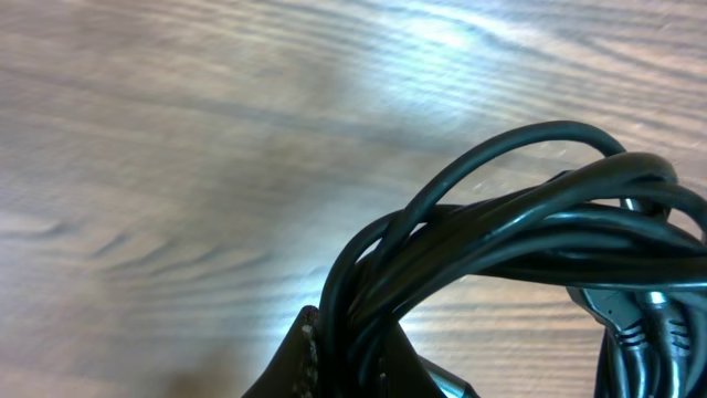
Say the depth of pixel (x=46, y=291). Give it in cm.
Around 24.0 centimetres.

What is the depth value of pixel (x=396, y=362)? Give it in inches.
Pixel (x=396, y=362) sits about 2.5 inches away.

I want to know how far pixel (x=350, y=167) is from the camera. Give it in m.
It's about 0.223 metres away.

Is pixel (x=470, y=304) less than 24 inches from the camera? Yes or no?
yes

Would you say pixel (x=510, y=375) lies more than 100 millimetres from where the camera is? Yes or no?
yes

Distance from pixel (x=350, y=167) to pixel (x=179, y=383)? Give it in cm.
20.4 centimetres

